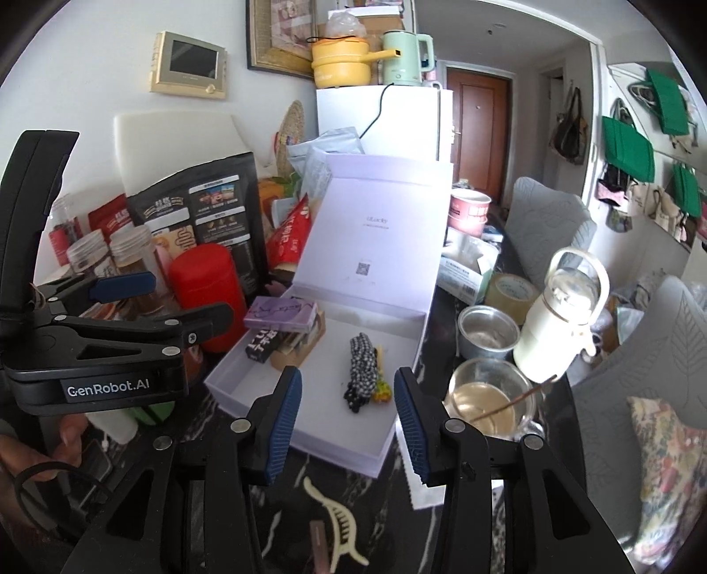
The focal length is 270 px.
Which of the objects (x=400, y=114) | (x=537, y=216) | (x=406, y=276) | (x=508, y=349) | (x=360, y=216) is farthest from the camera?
(x=400, y=114)

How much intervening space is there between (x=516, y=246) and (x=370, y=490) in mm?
764

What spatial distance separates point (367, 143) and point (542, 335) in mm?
895

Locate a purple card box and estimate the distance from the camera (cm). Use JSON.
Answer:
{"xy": [283, 314], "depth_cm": 34.3}

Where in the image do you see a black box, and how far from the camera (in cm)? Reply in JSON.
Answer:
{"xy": [263, 347], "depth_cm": 32.0}

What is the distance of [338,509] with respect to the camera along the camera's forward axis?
207mm

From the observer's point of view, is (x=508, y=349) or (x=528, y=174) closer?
(x=508, y=349)

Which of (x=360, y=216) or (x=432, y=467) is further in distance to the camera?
(x=360, y=216)

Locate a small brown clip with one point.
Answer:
[318, 543]

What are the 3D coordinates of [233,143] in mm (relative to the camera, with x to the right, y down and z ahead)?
(-290, -404, 568)

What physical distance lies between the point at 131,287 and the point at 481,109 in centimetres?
403.5

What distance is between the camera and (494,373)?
235 millimetres

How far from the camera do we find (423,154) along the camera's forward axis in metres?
0.880

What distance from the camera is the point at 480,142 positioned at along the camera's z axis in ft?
9.615

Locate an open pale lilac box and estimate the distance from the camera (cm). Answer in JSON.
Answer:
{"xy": [331, 427], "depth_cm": 30.0}

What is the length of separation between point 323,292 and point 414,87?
84.5 cm

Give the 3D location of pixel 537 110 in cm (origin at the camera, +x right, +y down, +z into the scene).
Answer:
(202.7, -204.0, 180.9)

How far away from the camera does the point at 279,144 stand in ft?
1.820

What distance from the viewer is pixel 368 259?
0.418 metres

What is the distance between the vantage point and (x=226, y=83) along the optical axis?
0.478 meters

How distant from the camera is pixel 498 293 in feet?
1.409
